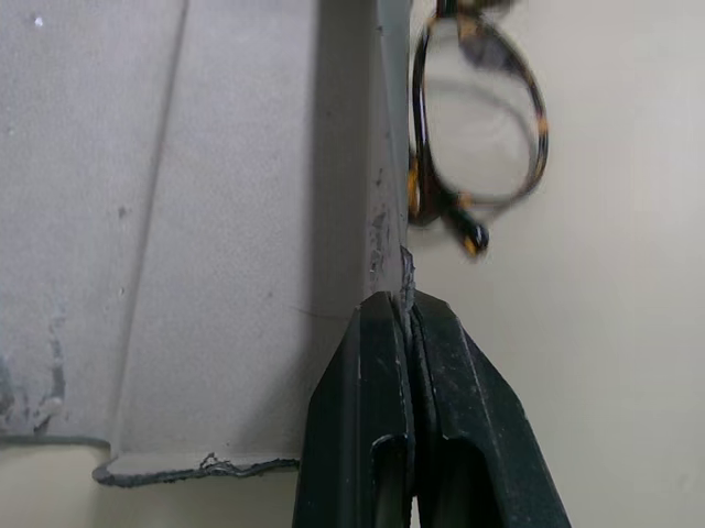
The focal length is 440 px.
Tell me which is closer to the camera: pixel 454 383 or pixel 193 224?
pixel 454 383

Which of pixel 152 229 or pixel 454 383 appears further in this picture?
pixel 152 229

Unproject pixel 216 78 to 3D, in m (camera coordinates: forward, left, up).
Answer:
(0.137, 0.043, 0.060)

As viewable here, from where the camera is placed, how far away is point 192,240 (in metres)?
0.119

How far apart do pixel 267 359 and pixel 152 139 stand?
78mm

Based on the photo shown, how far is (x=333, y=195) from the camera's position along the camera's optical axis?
0.127m

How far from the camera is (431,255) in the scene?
115 mm

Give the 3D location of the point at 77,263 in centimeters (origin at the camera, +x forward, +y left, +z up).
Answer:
(11.4, 7.3, 0.1)

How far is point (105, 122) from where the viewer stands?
134 millimetres

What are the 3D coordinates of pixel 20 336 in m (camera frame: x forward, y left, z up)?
(0.103, 0.080, -0.017)

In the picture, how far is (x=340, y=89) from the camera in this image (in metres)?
0.141

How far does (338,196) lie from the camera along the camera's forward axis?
12.7 cm

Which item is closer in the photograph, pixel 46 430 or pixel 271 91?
pixel 46 430

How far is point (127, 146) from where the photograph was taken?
0.131m

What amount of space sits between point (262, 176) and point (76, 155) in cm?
5.6

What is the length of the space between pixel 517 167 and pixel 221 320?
0.093 m

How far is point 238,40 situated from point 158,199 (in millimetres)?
60

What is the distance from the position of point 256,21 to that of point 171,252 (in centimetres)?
8.3

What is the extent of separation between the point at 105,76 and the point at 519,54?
0.431 ft

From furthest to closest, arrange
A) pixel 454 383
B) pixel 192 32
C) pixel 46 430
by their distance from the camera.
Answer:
pixel 192 32, pixel 46 430, pixel 454 383

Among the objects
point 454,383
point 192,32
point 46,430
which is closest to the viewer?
point 454,383

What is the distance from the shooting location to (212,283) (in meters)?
0.114

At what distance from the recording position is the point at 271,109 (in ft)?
0.451
